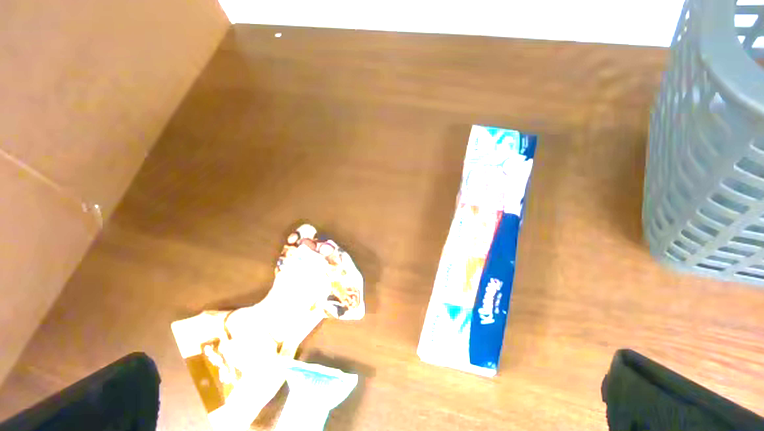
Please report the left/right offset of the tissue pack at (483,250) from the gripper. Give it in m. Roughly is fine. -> right by 0.08 m
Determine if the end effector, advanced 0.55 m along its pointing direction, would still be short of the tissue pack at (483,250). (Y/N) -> N
